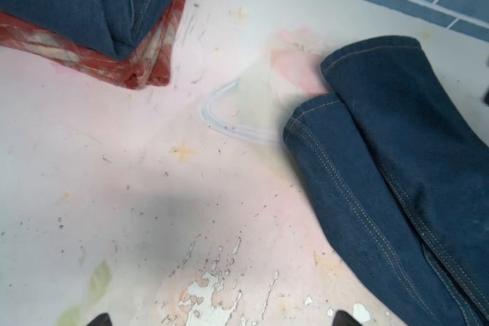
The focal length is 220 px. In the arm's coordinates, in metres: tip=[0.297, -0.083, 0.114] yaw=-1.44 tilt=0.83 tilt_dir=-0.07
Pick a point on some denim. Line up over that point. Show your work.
Denim: at (433, 222)
Going straight down, the gripper lands at: (192, 298)
Offset right in the picture ≈ 0.270 m
Offset up in the picture ≈ 0.069 m
Picture right, in the arm's axes = (cos(yaw), sin(yaw)) = (cos(-1.44), sin(-1.44)) = (0.130, -0.991)
Picture up, in the arm's axes = (-sin(yaw), cos(yaw)) = (0.991, 0.130)
Move = offset right × picture right + offset up × picture up = 0.270 × (0.130, -0.991) + 0.069 × (0.991, 0.130) = (0.103, -0.259) m
New position = tip + move = (0.297, -0.083) + (0.103, -0.259) = (0.400, -0.342) m
Length of the move = √(0.103² + (-0.259)²) = 0.279 m
Lined up already (within 0.02 m)? 0.279 ≥ 0.02, so no
